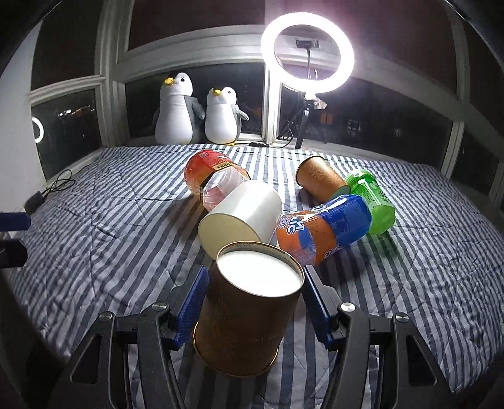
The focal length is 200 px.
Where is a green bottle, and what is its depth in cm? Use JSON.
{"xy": [372, 198], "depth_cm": 25.4}
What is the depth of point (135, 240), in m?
0.24
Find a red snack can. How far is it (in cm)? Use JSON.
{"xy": [211, 176], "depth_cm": 25.0}
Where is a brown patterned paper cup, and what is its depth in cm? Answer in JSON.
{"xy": [246, 318], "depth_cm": 9.0}
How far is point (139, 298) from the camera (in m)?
0.17
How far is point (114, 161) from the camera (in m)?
0.52
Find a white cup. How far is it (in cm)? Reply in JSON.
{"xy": [243, 217], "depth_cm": 18.0}
